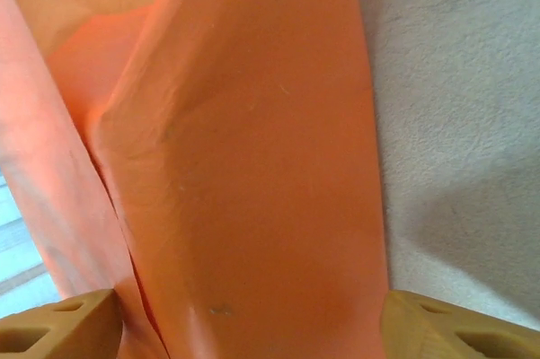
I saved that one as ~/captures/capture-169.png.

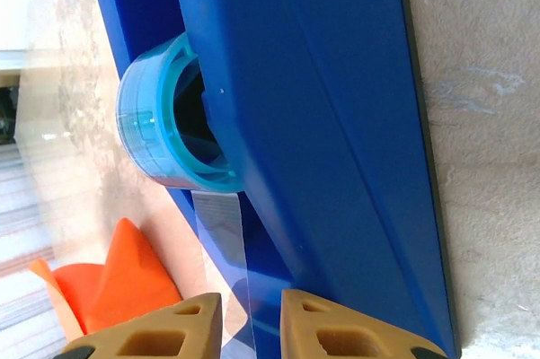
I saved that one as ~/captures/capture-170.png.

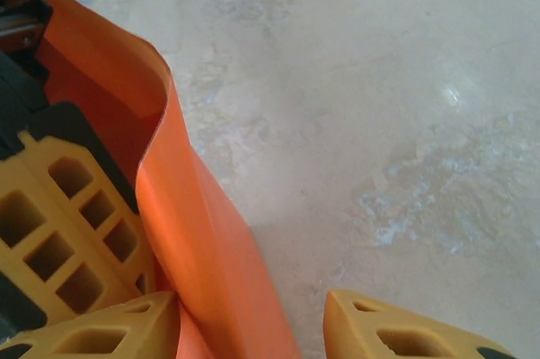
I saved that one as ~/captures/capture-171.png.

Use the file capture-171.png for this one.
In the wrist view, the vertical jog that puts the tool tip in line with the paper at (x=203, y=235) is 22mm up.
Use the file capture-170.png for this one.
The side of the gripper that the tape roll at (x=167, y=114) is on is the left.
